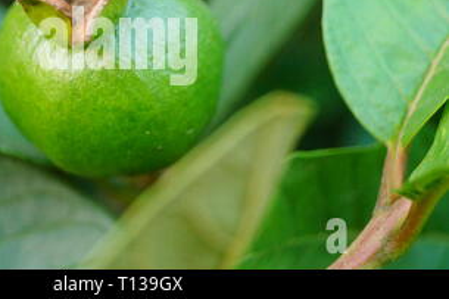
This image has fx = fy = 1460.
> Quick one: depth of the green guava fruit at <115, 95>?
Roughly 25.8 cm from the viewpoint.
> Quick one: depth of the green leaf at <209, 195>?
Roughly 27.4 cm from the viewpoint.
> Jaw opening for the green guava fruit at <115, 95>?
About 4.0 cm across.
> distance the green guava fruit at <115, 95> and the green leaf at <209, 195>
~3.1 cm
